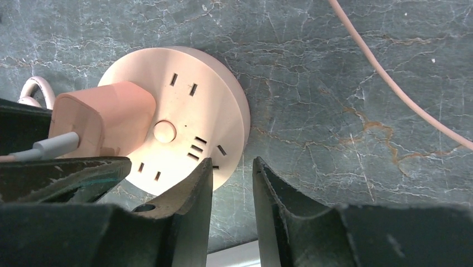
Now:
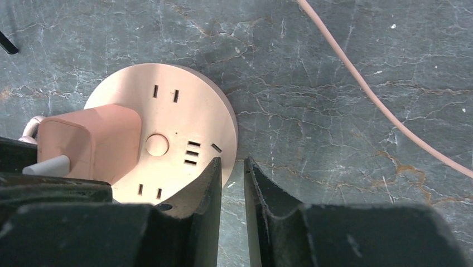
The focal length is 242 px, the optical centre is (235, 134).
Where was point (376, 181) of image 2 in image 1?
[344, 138]
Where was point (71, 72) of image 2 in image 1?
[49, 39]
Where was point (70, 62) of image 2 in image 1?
[47, 29]
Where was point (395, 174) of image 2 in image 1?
[363, 131]
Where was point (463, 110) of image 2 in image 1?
[433, 60]
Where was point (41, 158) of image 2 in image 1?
moved
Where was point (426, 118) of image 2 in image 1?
[395, 71]
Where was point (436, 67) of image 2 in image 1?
[406, 14]
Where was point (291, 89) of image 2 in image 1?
[258, 47]
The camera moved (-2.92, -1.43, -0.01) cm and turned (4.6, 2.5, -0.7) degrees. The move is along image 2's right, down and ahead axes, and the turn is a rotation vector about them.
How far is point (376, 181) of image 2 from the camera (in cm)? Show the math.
Match in image 1: (344, 138)
Lens distortion: small
Without the rotation = (344, 138) rotated by (-4.6, -2.5, 0.7) degrees = (332, 159)
Parallax in x = 332 - 376 = -44 px
Pixels from centre = 332 - 235 = 97 px
Depth = (focal length * move right - pixels from centre * move ahead) / parallax = (242 * (-2.92) - 97 * (-0.01)) / (-44) = (-706.64 - (-0.97)) / (-44) = -705.67 / (-44) = 16.0 cm
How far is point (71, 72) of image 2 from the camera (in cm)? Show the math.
Match in image 1: (49, 39)
Lens distortion: small
Without the rotation = (49, 39) rotated by (-4.6, -2.5, 0.7) degrees = (38, 56)
Parallax in x = 38 - 71 = -33 px
Pixels from centre = 38 - 235 = -197 px
Depth = (focal length * move right - pixels from centre * move ahead) / parallax = (242 * (-2.92) - (-197) * (-0.01)) / (-33) = (-706.64 - 1.97) / (-33) = -708.61 / (-33) = 21.5 cm
